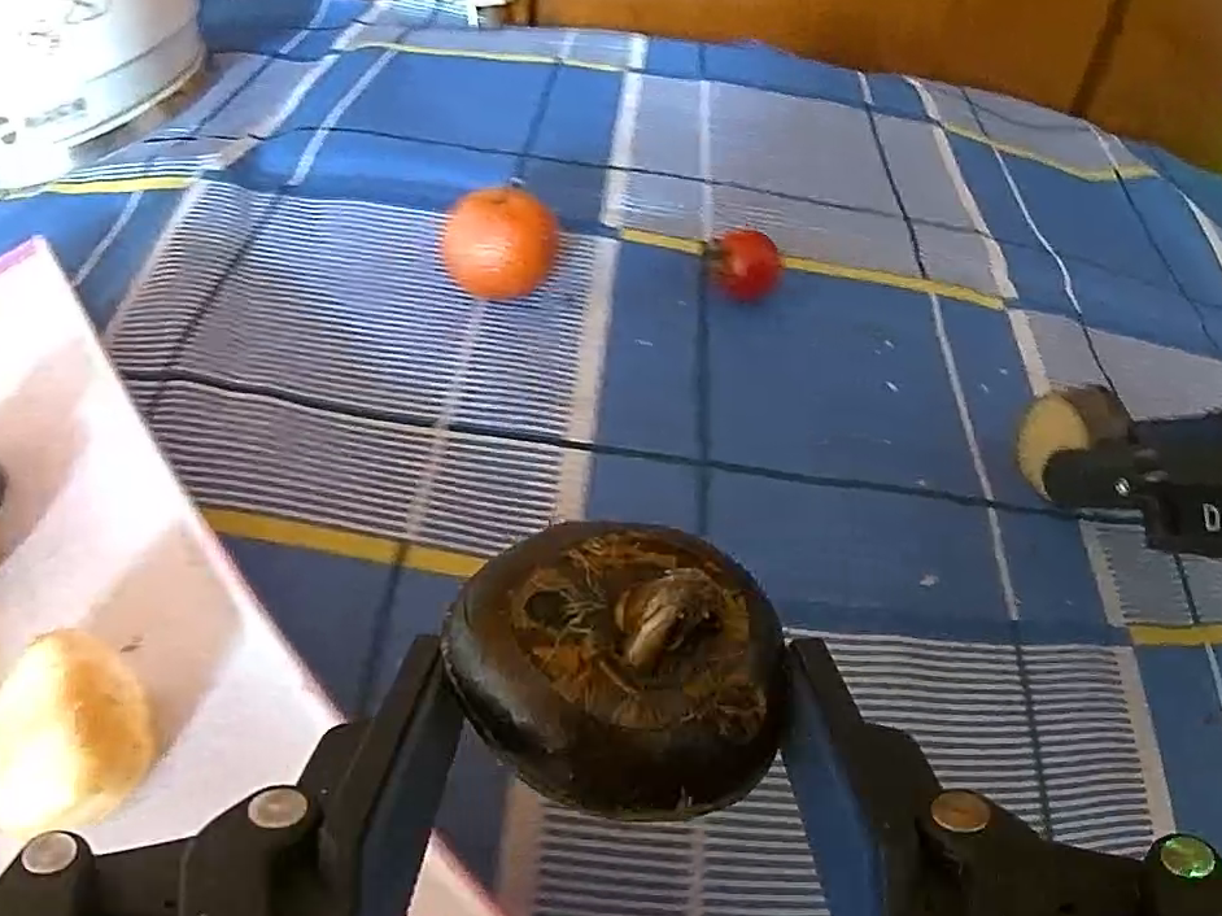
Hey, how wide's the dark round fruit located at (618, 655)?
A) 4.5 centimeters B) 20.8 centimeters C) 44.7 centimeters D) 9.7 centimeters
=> A) 4.5 centimeters
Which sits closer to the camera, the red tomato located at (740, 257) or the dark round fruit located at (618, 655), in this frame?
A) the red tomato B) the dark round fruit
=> B) the dark round fruit
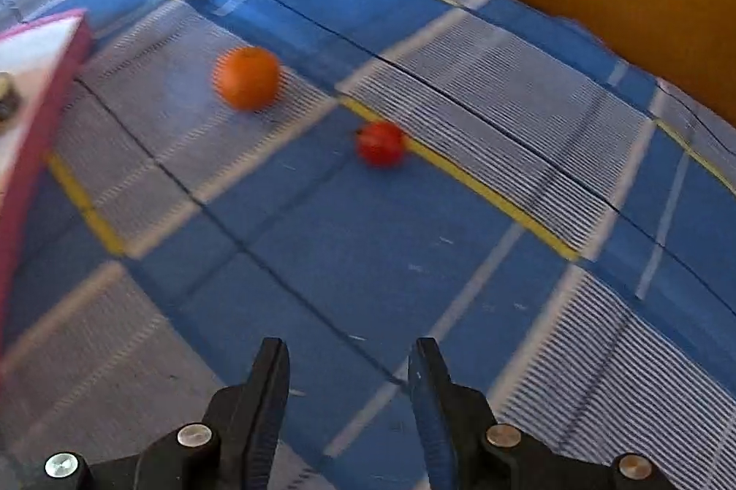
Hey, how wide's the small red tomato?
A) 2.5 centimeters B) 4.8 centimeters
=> A) 2.5 centimeters
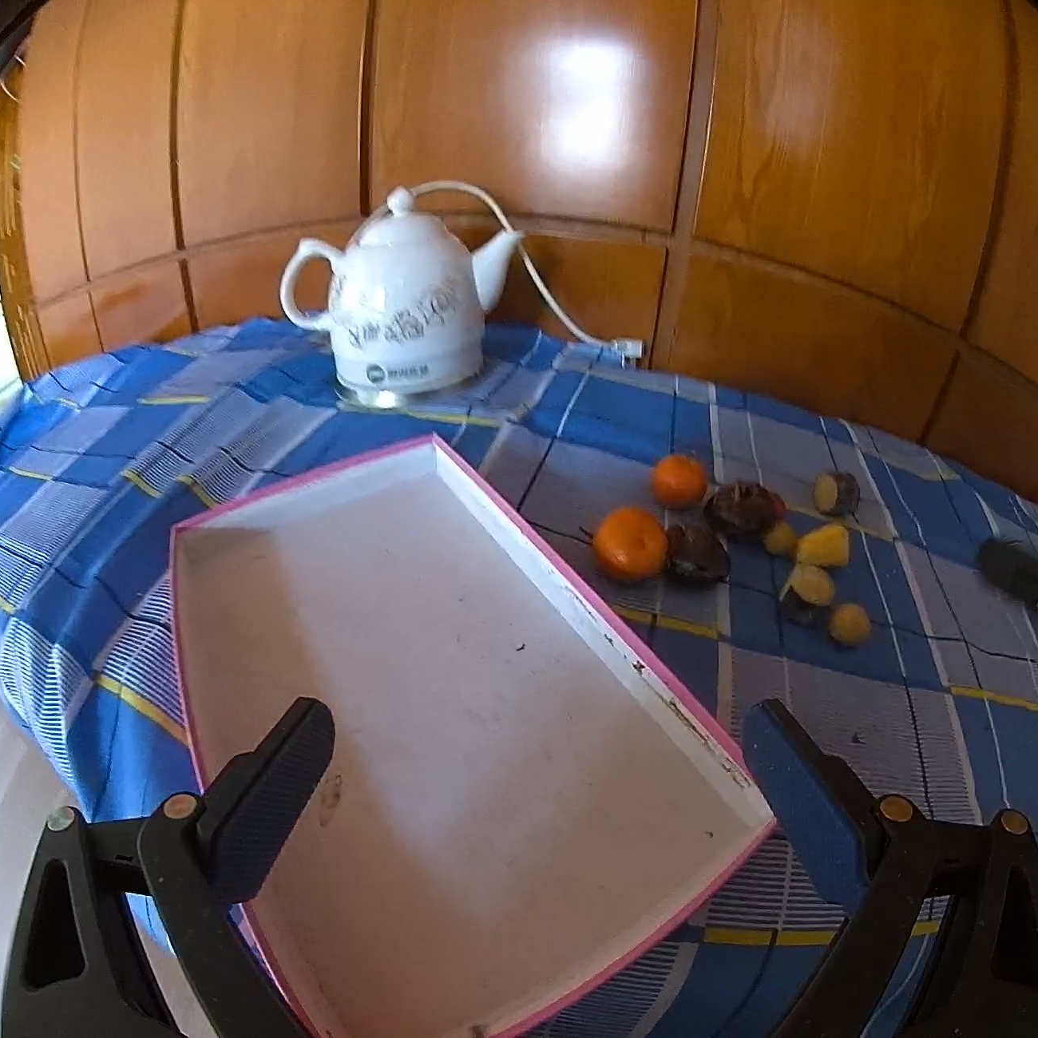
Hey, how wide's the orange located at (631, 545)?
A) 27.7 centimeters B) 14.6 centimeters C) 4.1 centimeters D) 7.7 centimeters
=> C) 4.1 centimeters
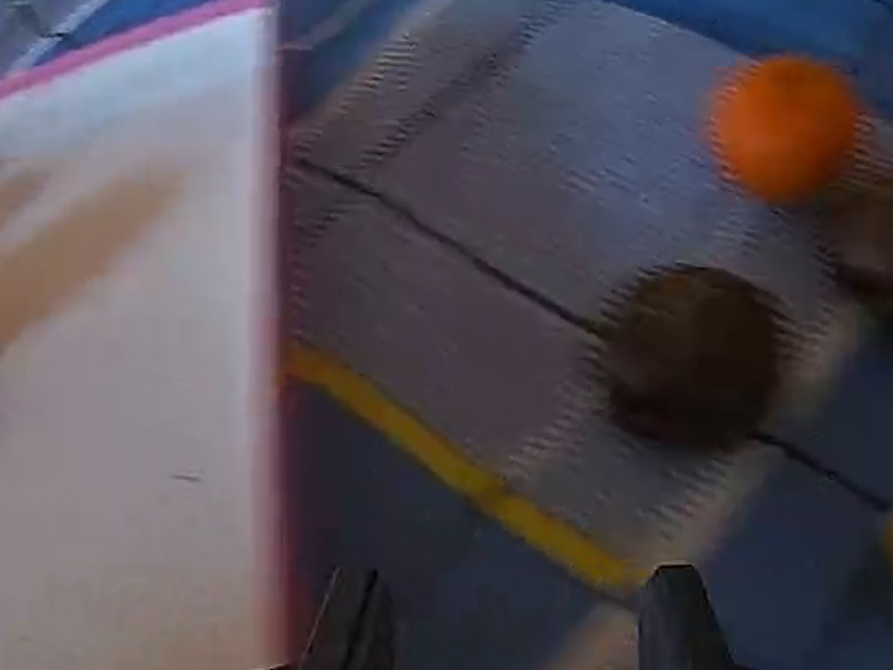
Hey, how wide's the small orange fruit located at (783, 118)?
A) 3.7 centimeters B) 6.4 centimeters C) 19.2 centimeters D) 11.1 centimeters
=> A) 3.7 centimeters
